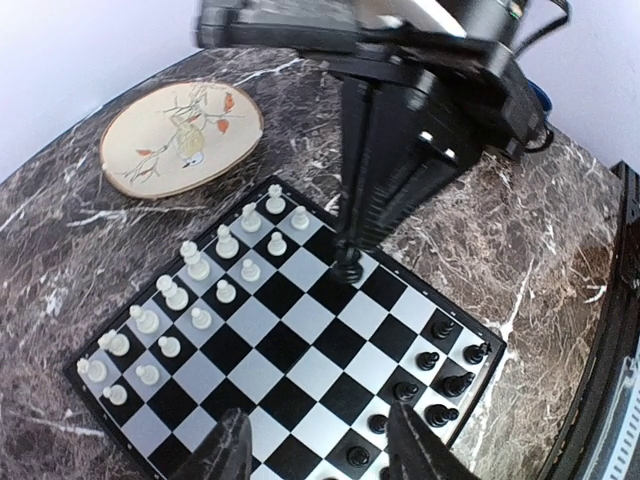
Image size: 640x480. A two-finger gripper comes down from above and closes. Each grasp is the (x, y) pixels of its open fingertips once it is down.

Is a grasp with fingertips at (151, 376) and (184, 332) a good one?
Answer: No

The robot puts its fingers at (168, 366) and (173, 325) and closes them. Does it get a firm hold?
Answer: Yes

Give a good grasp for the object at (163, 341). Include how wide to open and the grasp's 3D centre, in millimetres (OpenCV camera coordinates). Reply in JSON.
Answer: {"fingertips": [[152, 340], [190, 353]], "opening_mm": 35, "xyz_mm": [-111, 83, 247]}

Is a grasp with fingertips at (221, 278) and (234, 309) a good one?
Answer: Yes

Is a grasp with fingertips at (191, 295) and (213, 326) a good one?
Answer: No

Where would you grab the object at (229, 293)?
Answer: [[217, 279], [237, 310]]

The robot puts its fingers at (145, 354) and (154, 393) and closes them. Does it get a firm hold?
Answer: Yes

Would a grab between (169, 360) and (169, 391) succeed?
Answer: No

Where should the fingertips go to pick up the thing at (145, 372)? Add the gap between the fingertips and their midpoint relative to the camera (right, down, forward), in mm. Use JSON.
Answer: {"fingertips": [[133, 370], [166, 377]], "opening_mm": 30, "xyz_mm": [-126, 104, 234]}

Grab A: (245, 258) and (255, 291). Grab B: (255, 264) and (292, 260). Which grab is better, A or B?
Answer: A

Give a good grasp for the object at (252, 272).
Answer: [[232, 276], [269, 272]]

